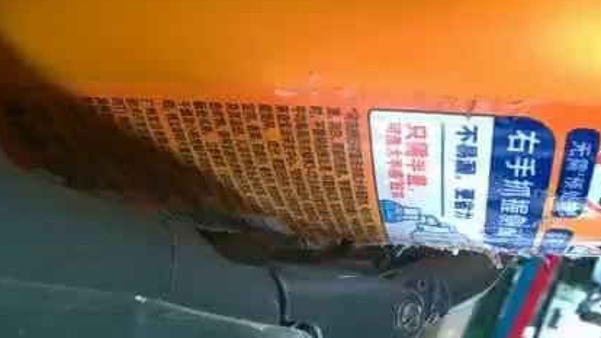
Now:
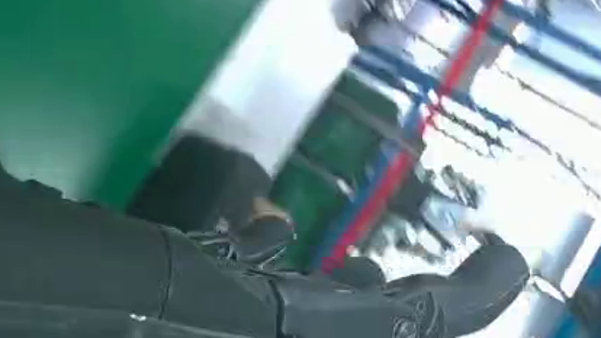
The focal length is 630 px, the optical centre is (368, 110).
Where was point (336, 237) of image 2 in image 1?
[512, 313]
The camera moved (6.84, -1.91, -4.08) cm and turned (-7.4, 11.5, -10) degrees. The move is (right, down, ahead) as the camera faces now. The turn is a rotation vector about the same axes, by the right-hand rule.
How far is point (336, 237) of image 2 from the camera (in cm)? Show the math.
Match in image 1: (512, 313)
Lens distortion: small
Corrected for the turn = (512, 313) rotated by (7.4, -11.5, 10) degrees = (353, 233)
Disparity in x = 353 - 336 = 17 px
Pixels from centre = 353 - 368 = -15 px
Depth = (focal length * move right - pixels from centre * move ahead) / disparity = (630 * 6.84 - (-15) * (-4.08)) / 17 = (4309.2 - 61.2) / 17 = 4248 / 17 = 249.9 cm
